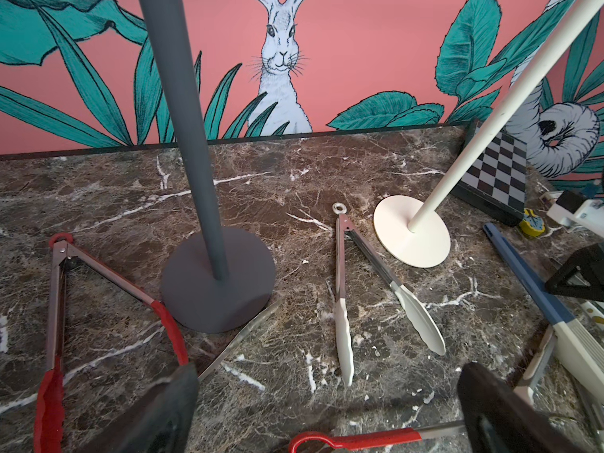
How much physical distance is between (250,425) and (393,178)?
1.432 feet

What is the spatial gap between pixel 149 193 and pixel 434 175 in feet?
1.725

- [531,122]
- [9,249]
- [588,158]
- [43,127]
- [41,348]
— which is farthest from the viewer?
[531,122]

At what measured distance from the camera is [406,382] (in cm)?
31.8

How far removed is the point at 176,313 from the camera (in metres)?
0.325

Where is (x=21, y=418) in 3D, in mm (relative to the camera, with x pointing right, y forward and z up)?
(-251, 265, -163)

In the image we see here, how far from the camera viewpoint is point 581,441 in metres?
0.305

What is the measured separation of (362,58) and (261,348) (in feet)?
1.648

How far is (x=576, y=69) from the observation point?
1.878 ft

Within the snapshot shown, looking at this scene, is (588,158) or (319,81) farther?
(588,158)

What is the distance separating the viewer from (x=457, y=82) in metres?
0.621

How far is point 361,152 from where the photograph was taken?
1.804 feet

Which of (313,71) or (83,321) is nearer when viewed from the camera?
(83,321)

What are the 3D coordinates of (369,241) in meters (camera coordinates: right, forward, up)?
(0.112, 0.426, -0.023)

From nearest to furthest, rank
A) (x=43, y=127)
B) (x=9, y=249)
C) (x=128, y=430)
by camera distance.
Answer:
(x=128, y=430) → (x=9, y=249) → (x=43, y=127)

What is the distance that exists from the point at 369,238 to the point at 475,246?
20.0cm

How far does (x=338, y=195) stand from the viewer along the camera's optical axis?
18.65 inches

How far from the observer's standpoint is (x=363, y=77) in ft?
1.759

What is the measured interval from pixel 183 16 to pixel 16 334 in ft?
1.144

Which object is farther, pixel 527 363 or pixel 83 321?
pixel 527 363

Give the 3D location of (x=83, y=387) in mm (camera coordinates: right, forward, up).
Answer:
(-212, 283, -148)

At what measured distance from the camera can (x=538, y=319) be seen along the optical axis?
0.389m

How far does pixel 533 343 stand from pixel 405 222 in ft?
0.813
